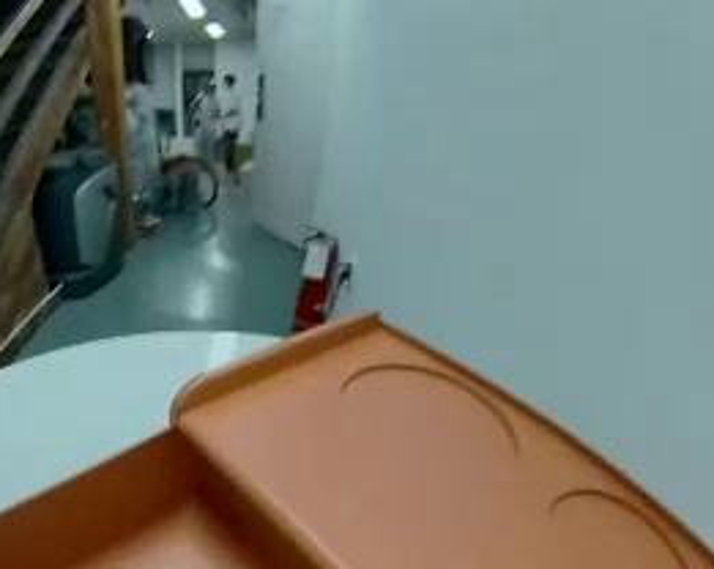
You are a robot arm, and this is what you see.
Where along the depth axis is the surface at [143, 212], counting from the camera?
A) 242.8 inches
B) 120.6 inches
B
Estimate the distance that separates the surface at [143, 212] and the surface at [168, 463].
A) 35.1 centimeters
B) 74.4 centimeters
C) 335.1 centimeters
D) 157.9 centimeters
C
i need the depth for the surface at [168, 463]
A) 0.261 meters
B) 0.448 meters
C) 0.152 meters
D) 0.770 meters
C
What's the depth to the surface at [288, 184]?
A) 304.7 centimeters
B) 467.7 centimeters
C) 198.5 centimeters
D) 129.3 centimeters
A
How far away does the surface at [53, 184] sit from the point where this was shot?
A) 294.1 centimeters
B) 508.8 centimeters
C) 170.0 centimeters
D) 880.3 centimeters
C
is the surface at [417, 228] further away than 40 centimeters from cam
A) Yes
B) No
A
